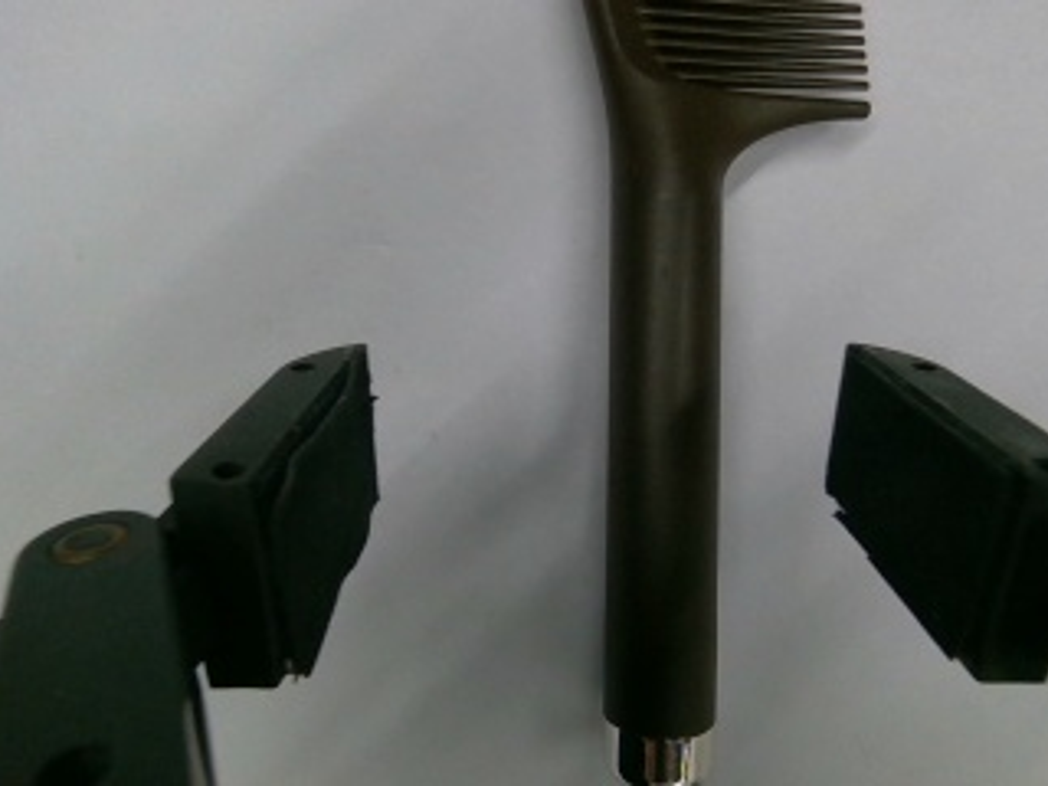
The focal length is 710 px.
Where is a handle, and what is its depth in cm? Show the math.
Location: (663, 319)
Endpoints: (659, 735), (666, 168)
Apparent size = √((666 - 659)² + (735 - 168)²) = 567 px
True size ≈ 9.3 cm
Distance = focal length · true size / apparent size = 710 · 9.3 / 567 = 11.6 cm
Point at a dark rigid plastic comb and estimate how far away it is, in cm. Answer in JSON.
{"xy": [725, 73], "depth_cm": 12.1}
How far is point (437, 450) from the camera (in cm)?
13.2
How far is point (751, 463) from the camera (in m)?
0.133
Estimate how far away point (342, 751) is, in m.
0.135
